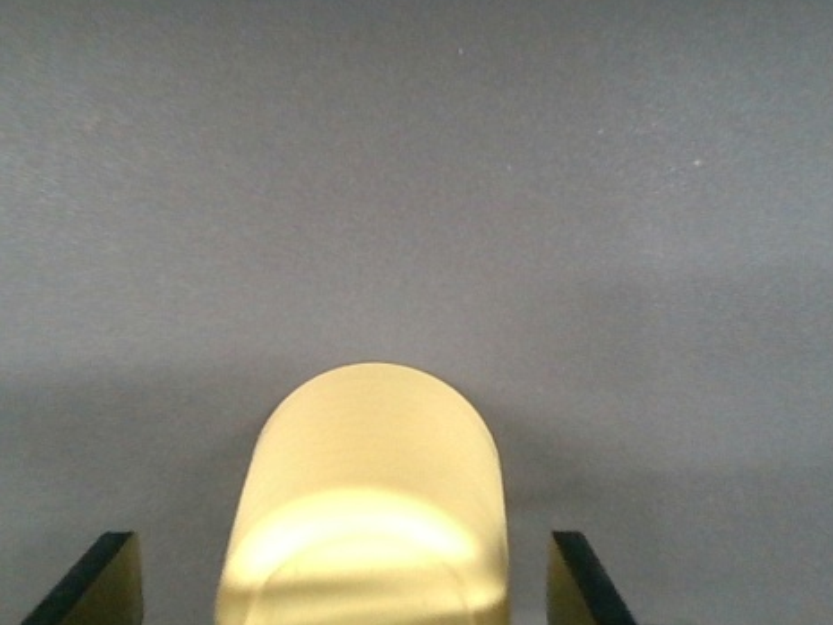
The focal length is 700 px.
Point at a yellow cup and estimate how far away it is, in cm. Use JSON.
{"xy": [364, 615], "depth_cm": 12.8}
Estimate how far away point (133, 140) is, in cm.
19.8
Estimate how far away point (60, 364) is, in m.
0.204
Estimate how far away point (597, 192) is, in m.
0.200
